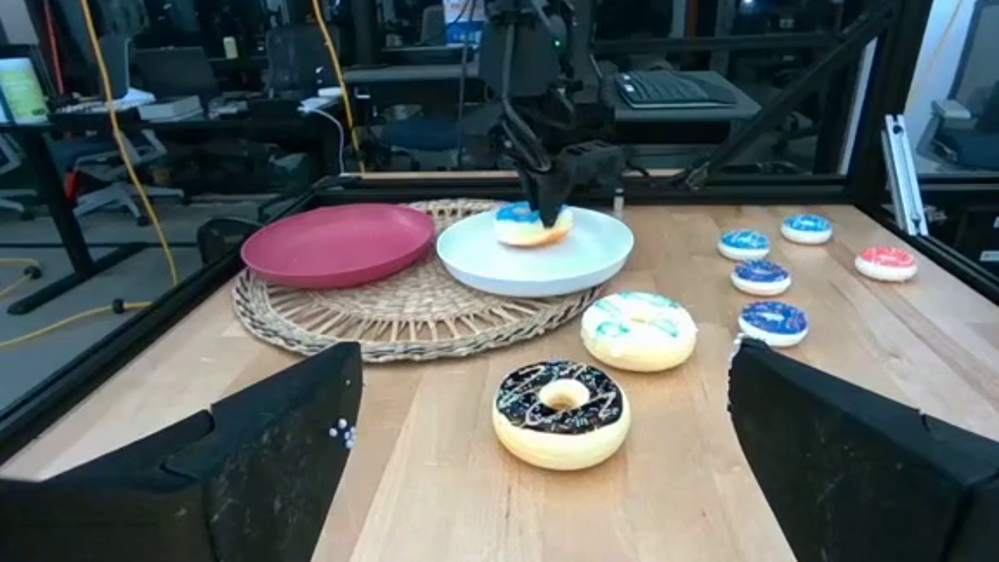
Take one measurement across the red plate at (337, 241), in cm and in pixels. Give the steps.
Actual span ≈ 19.0 cm
Edges: (242, 257), (435, 236)
Span in the image = √((435 - 242)² + (257 - 236)²) = 194 px
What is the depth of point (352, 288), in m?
0.530
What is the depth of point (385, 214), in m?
0.656
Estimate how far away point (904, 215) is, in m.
0.616
